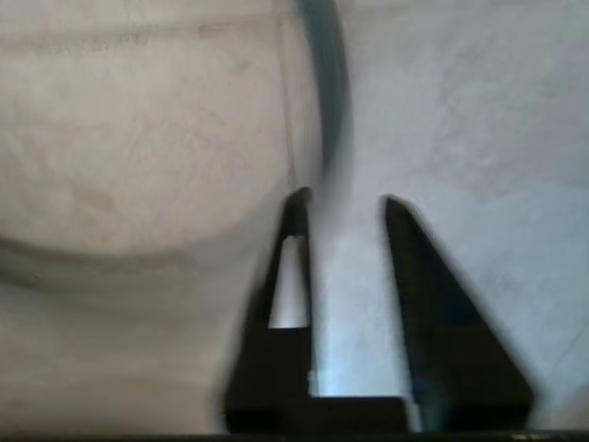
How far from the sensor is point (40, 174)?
0.715 feet

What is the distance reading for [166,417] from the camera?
1.465 feet

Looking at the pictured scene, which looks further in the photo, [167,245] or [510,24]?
[167,245]

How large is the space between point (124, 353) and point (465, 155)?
1.051 feet

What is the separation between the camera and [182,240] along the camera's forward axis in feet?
0.87

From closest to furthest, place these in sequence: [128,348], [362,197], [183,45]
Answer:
[183,45], [362,197], [128,348]

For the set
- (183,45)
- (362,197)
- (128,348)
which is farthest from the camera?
(128,348)

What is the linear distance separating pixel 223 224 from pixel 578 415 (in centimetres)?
70.1

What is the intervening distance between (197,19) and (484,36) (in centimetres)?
14.1

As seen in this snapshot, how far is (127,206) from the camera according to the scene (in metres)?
0.24

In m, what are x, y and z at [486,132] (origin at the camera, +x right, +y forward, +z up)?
(0.118, 0.236, 0.054)

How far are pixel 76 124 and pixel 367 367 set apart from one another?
362mm

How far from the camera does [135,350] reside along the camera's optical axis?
1.144 feet

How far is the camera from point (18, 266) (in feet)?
0.86

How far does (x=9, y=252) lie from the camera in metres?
0.25

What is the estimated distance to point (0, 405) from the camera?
382 mm

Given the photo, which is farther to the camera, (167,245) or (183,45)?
(167,245)

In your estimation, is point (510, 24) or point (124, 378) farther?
point (124, 378)

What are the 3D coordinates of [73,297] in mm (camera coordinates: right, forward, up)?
(-159, 291, -55)

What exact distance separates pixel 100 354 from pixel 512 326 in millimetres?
407

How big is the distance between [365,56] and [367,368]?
0.34 meters

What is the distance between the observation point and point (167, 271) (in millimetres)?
286

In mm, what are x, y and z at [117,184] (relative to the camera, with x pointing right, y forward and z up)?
(-100, 229, 21)
